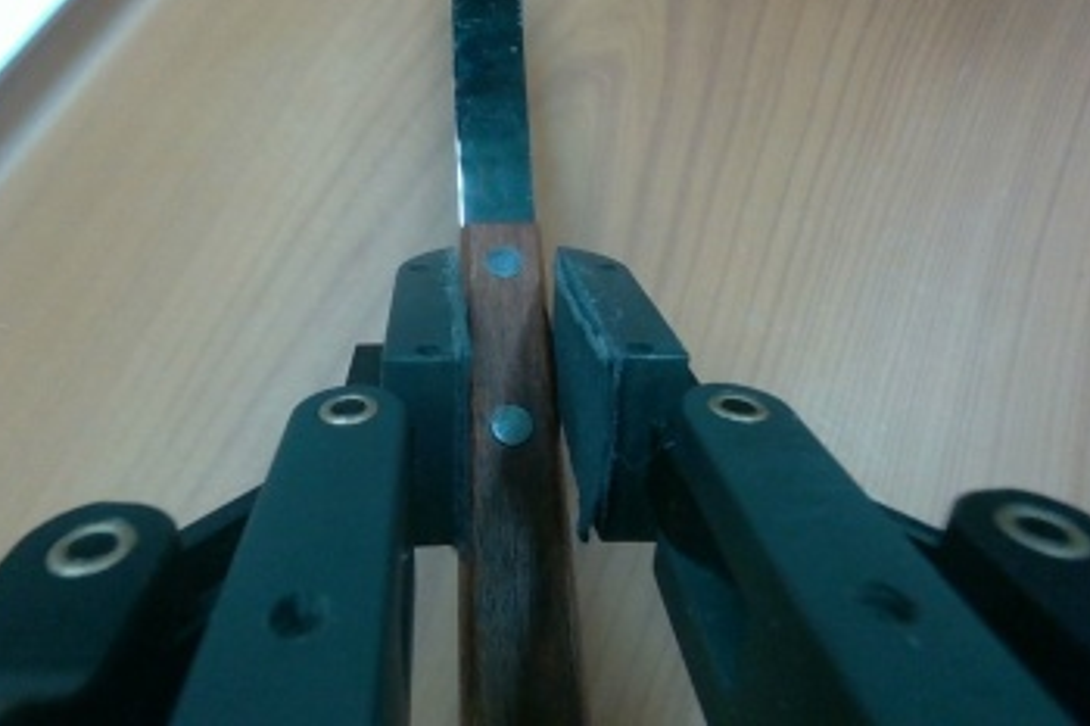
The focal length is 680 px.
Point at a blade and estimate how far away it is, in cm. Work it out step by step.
Pixel: (496, 185)
Endpoints: (457, 102), (525, 98)
Span in the image = sqrt((525 - 457)^2 + (102 - 98)^2) = 68 px
True span ≈ 1.2 cm
Distance = focal length * true span / span in the image = 680 * 1.2 / 68 = 12.0 cm
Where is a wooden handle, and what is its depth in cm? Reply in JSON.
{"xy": [518, 584], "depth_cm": 8.2}
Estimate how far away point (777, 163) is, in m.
0.144
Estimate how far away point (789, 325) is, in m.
0.128
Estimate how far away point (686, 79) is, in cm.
15.7
